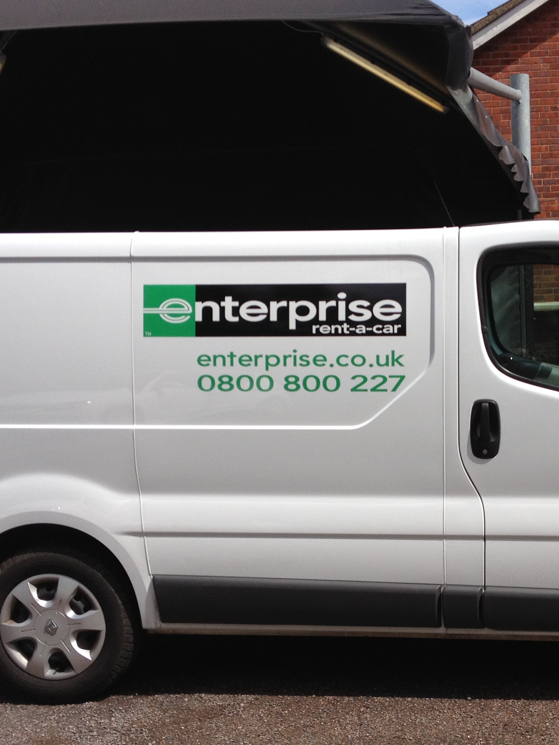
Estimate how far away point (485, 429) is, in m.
4.68
